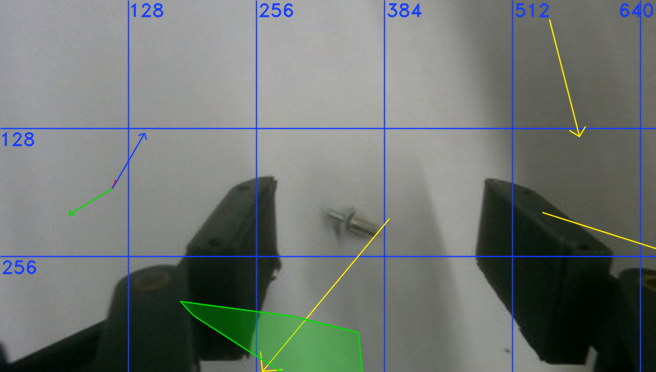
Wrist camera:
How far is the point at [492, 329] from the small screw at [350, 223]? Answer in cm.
5.6 centimeters.
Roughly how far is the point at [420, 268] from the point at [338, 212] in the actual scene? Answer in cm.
3.1 centimeters.
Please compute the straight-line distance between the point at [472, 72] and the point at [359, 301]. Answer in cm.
8.4 centimeters.
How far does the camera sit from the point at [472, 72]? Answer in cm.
13.1 centimeters.
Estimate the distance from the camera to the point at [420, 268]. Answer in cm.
12.4 centimeters.
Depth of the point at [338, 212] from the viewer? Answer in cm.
12.5 centimeters.
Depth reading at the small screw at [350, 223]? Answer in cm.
12.5 centimeters.
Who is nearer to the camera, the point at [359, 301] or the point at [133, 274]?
The point at [133, 274].
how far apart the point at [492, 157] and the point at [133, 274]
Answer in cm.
10.8 centimeters.
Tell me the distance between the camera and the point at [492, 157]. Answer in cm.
12.8 centimeters.
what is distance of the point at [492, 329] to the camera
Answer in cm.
12.2 centimeters.
